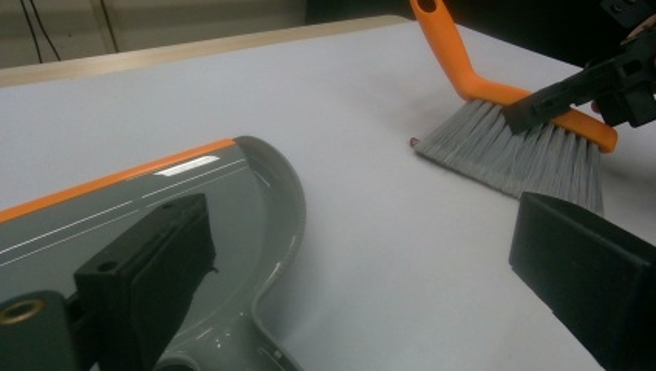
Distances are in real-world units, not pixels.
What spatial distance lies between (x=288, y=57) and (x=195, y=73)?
11.3 centimetres

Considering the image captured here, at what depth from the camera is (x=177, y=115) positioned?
0.933 feet

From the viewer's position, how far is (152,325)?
65 mm

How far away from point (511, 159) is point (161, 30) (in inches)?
57.38

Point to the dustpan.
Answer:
(146, 209)

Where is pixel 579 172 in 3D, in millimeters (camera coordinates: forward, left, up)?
(246, -188, 9)

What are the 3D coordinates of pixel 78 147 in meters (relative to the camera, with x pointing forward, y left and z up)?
(0.239, 0.179, 0.027)

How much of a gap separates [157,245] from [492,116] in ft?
0.878

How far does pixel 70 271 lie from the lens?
0.540 ft

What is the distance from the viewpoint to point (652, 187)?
28.5 centimetres

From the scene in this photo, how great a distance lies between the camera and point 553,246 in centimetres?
7.5

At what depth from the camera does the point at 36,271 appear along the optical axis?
0.162 meters

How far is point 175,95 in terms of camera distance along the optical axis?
1.015 feet

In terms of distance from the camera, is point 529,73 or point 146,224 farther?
point 529,73

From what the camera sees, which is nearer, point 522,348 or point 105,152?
point 522,348

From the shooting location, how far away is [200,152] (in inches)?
9.58

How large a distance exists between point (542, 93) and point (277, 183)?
0.658ft

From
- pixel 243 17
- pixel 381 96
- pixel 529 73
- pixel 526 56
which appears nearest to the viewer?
pixel 381 96
